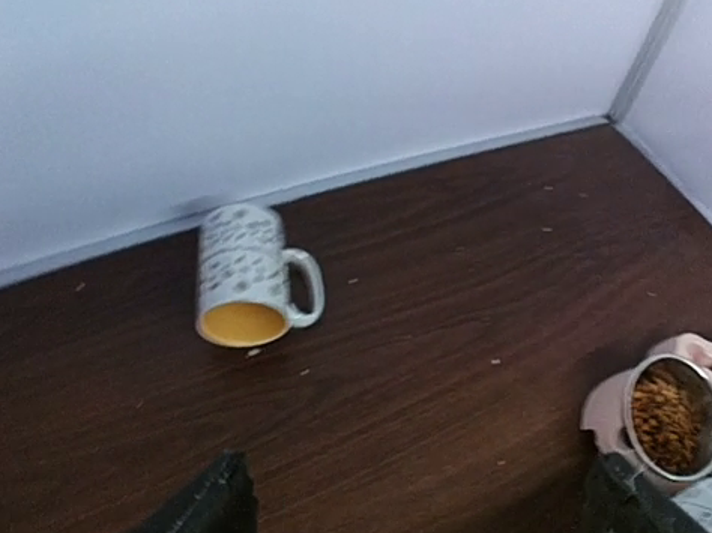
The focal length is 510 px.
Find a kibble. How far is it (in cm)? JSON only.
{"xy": [667, 416], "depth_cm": 44.4}
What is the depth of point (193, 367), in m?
0.444
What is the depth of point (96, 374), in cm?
41.0
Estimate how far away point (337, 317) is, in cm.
51.9
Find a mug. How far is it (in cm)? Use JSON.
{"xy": [257, 258], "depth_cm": 44.3}
